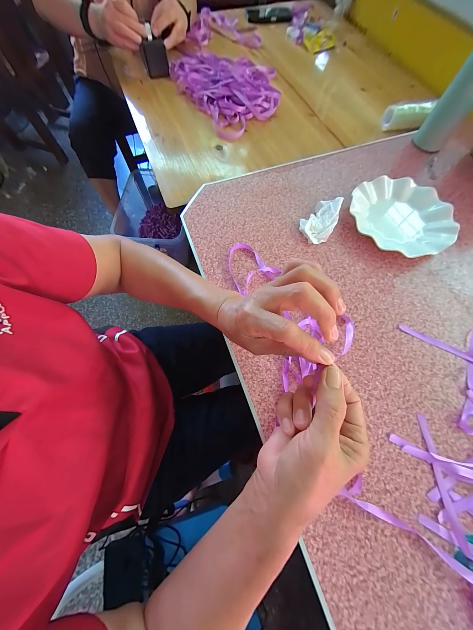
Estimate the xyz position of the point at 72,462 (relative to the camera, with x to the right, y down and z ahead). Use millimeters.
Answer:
(-164, 148, 217)

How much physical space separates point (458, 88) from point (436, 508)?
2.259 ft

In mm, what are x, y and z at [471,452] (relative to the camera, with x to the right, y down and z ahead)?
(308, 181, 284)

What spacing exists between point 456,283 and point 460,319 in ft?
0.221

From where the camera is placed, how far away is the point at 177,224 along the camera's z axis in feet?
3.885

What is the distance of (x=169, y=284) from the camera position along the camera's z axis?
1.009ft

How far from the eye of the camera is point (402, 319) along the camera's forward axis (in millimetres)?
350

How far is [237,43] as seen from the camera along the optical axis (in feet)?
2.415

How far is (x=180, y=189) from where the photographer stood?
1.173 meters

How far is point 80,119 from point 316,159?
1002 mm

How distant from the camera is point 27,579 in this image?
0.156m

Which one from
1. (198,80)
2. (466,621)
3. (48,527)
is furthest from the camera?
(198,80)

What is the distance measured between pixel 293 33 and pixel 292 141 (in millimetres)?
521

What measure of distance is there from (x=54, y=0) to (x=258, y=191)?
0.867 metres

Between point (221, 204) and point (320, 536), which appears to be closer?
point (320, 536)

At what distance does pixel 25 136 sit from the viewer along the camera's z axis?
1.397m

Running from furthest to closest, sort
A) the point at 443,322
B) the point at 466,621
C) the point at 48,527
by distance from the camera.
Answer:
the point at 443,322
the point at 466,621
the point at 48,527

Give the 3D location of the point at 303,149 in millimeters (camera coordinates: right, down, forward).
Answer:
(172, -425, 555)

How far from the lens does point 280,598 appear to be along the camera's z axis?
0.774m

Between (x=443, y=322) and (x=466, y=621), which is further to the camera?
(x=443, y=322)

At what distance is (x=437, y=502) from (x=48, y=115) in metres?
2.589

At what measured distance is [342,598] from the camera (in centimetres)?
23.3
